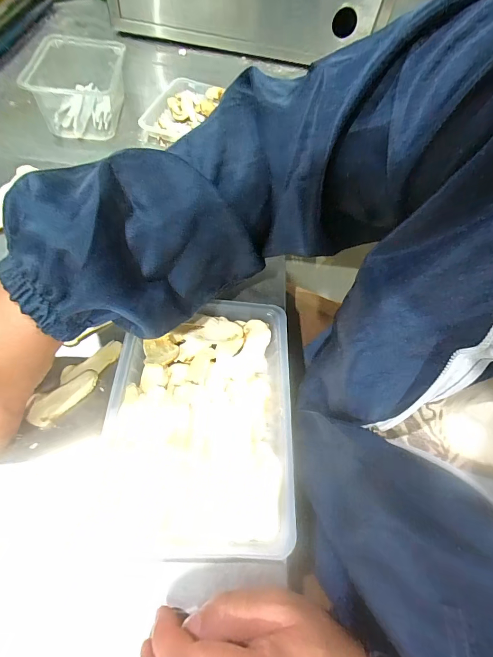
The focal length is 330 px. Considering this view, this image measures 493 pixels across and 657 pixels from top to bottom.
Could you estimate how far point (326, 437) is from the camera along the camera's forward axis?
0.799 feet

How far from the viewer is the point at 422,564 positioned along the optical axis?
16.1 centimetres

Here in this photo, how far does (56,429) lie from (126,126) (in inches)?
18.29

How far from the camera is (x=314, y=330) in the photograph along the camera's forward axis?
0.454m

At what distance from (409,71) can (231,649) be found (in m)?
0.331

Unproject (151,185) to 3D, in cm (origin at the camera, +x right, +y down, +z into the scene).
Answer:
(-6.1, -9.2, 21.0)

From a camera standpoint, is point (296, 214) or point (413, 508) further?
point (296, 214)

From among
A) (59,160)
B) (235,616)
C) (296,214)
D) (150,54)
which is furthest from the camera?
(150,54)

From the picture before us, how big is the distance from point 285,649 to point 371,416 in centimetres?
13.5

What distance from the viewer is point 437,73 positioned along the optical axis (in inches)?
6.99

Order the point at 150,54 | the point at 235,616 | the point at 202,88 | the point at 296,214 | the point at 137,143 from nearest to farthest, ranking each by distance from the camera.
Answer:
the point at 235,616 → the point at 296,214 → the point at 137,143 → the point at 202,88 → the point at 150,54

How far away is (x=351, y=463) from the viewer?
20.9 centimetres

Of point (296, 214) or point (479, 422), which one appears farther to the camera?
point (296, 214)

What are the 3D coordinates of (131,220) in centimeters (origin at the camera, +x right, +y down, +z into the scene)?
(-7.1, -6.6, 20.0)

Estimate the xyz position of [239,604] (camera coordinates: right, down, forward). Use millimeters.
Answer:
(-4, 166, 197)

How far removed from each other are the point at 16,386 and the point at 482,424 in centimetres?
26.5

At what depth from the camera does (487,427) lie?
160mm

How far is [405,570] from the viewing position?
169 millimetres

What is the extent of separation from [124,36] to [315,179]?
2.439 ft

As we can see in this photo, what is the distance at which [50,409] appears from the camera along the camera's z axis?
0.880 ft

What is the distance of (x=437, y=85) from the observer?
0.178m

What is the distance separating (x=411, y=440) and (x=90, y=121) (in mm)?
569
